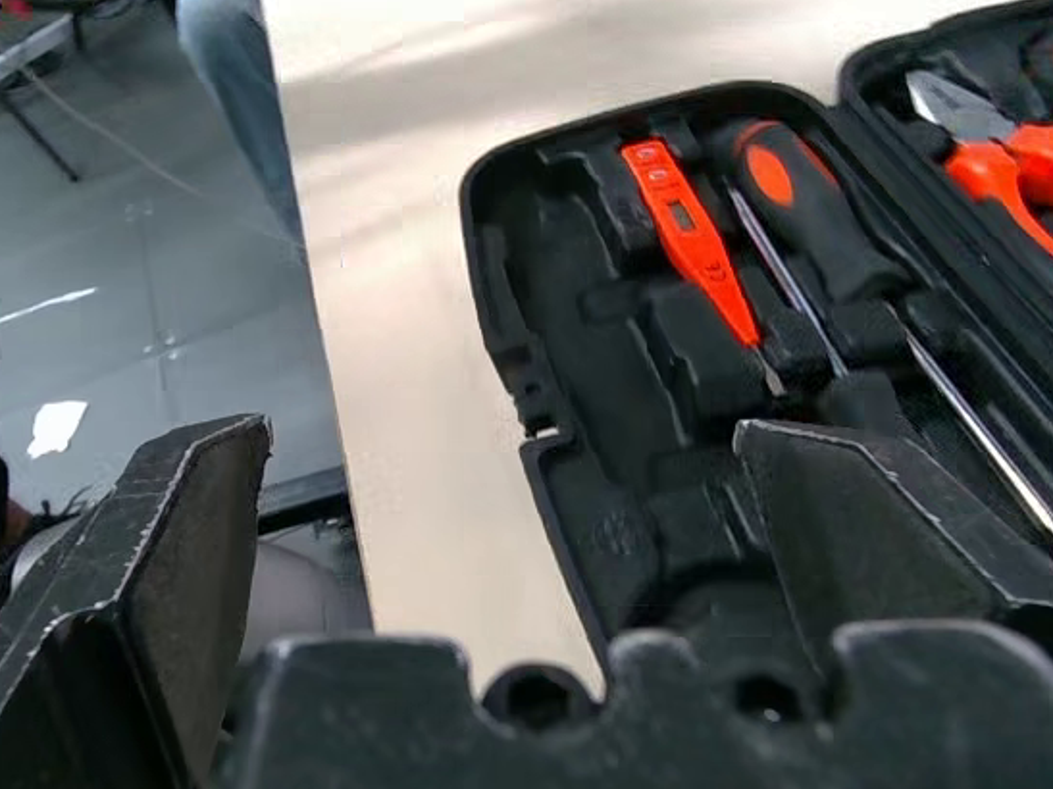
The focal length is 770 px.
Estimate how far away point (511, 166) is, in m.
0.288
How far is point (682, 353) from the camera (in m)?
0.229
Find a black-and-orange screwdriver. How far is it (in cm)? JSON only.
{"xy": [821, 220], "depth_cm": 24.7}
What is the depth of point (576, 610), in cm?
20.6
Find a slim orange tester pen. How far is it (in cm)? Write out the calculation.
Location: (686, 229)
Edges: (668, 257), (718, 232)
Size in pixels = sqrt((718 - 668)**2 + (257 - 232)**2) = 56 px
Real size ~ 1.9 cm
Depth = focal length * real size / size in pixels = 770 * 1.9 / 56 = 26.1 cm
